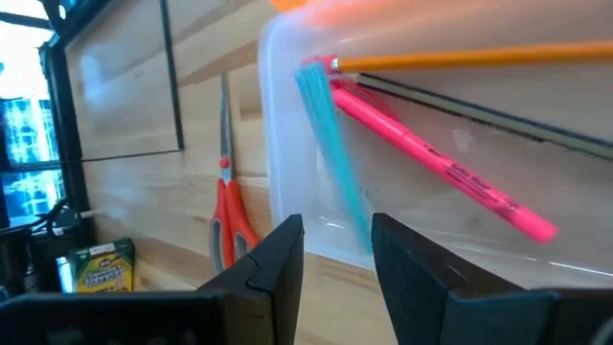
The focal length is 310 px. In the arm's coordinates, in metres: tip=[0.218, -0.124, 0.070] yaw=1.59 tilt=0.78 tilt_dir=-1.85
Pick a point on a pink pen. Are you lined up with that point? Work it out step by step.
Pink pen: pixel (441, 168)
Where the gripper would land if it went straight down: (434, 193)
Gap right in the picture ≈ 0.010 m
Gap up in the picture ≈ 0.016 m
Picture right, in the arm's axes = (cos(yaw), sin(yaw)) = (cos(1.59), sin(1.59)) = (-0.019, 1.000)
Picture up, in the arm's axes = (-sin(yaw), cos(yaw)) = (-1.000, -0.019)
Move = gap right · picture right + gap up · picture up = 0.010 · (-0.019, 1.000) + 0.016 · (-1.000, -0.019) = (-0.016, 0.010) m
New position = tip + move = (0.218, -0.124) + (-0.016, 0.010) = (0.202, -0.114) m
Length of the move = √((-0.016)² + 0.010²) = 0.019 m
Lined up (within 0.02 m)? 0.019 < 0.02, so yes
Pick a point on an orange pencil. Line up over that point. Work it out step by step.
Orange pencil: pixel (460, 57)
Where the gripper would land if it went straight down: (434, 193)
Gap right in the picture ≈ 0.010 m
Gap up in the picture ≈ 0.067 m
Picture right, in the arm's axes = (cos(yaw), sin(yaw)) = (cos(1.59), sin(1.59)) = (-0.019, 1.000)
Picture up, in the arm's axes = (-sin(yaw), cos(yaw)) = (-1.000, -0.019)
Move = gap right · picture right + gap up · picture up = 0.010 · (-0.019, 1.000) + 0.067 · (-1.000, -0.019) = (-0.067, 0.009) m
New position = tip + move = (0.218, -0.124) + (-0.067, 0.009) = (0.151, -0.115) m
Length of the move = √((-0.067)² + 0.009²) = 0.068 m
Lined up before moving (within 0.02 m)? 0.068 ≥ 0.02, so no
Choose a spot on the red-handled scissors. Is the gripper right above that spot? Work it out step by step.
Red-handled scissors: pixel (228, 211)
Where the gripper would land if it went straight down: (434, 193)
Gap right in the picture ≈ -0.179 m
Gap up in the picture ≈ -0.042 m
Picture right, in the arm's axes = (cos(yaw), sin(yaw)) = (cos(1.59), sin(1.59)) = (-0.019, 1.000)
Picture up, in the arm's axes = (-sin(yaw), cos(yaw)) = (-1.000, -0.019)
Move = gap right · picture right + gap up · picture up = -0.179 · (-0.019, 1.000) + (-0.042) · (-1.000, -0.019) = (0.045, -0.178) m
New position = tip + move = (0.218, -0.124) + (0.045, -0.178) = (0.263, -0.302) m
Length of the move = √(0.045² + (-0.178)²) = 0.184 m
Lined up (within 0.02 m)? 0.184 ≥ 0.02, so no
